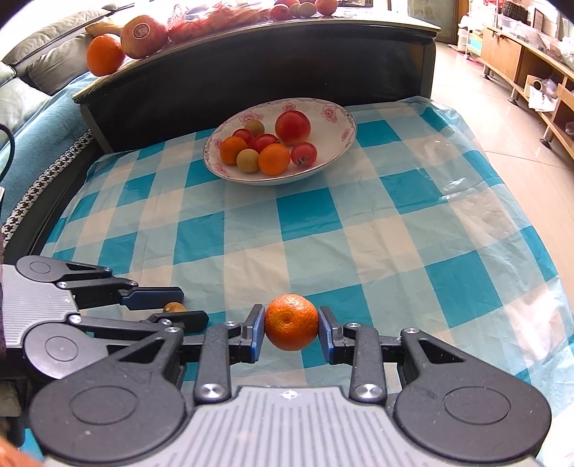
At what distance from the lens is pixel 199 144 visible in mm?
365

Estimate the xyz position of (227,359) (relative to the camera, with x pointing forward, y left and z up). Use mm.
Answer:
(73, 18, -32)

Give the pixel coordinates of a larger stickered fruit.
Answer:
(143, 34)

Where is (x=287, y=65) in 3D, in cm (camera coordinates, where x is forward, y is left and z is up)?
(31.2, 0.3, 25.8)

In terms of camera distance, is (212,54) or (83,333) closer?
(83,333)

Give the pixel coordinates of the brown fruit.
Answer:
(175, 308)

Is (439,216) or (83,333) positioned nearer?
(83,333)

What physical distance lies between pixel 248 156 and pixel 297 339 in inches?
8.48

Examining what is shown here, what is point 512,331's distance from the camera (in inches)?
5.82

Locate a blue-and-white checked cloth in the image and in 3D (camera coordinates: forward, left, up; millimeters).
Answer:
(358,234), at (231, -62, 14)

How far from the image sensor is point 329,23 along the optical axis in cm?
24.8

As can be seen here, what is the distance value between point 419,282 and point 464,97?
1.34 m

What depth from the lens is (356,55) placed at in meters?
0.29

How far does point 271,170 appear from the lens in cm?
27.1

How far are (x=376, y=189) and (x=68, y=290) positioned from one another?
28.0cm

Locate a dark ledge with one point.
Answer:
(250, 54)

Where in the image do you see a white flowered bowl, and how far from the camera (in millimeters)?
[337,111], 301 millimeters

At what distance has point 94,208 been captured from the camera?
1.059 ft

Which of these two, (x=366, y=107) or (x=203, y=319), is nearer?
(x=203, y=319)

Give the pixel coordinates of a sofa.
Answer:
(28, 89)

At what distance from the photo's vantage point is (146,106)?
1.190 feet

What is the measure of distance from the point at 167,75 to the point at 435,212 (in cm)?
41.3

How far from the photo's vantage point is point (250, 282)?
0.22m
